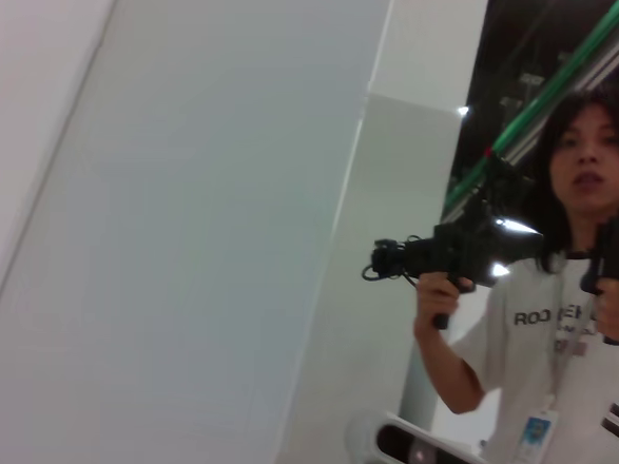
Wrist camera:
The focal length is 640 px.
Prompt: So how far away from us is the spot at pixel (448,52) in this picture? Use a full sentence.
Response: The spot at pixel (448,52) appears at a camera distance of 2043 mm.

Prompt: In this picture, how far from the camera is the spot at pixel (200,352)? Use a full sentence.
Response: The camera depth at the spot at pixel (200,352) is 797 mm.

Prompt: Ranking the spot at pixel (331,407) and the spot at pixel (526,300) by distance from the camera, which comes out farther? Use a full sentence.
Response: Given the spot at pixel (331,407) and the spot at pixel (526,300), the farther one from the lens is the spot at pixel (331,407).

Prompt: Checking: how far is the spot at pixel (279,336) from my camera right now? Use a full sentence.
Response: The z-distance from the camera to the spot at pixel (279,336) is 813 mm.

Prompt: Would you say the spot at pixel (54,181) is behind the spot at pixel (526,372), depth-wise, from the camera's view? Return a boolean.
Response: false

